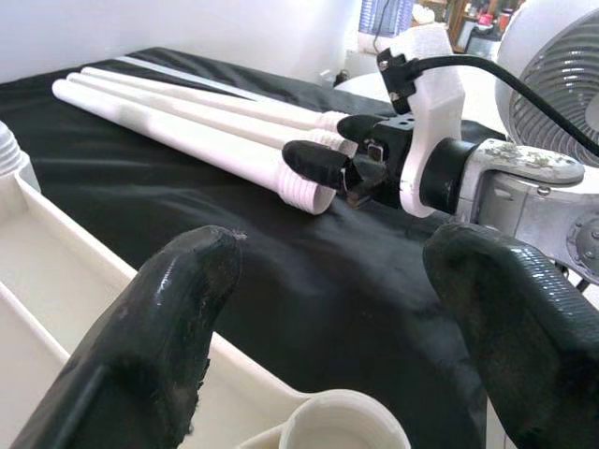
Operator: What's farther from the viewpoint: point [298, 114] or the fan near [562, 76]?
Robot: The fan near [562, 76], by depth.
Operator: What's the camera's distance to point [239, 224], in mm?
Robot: That's 304 millimeters.
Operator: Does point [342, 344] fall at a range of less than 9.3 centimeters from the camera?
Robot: no
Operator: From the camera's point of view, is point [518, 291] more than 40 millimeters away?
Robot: yes
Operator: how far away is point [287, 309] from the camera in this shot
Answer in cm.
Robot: Point [287, 309] sits about 24.1 centimeters away.
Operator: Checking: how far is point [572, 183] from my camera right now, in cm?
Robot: 19.6 centimeters, roughly.
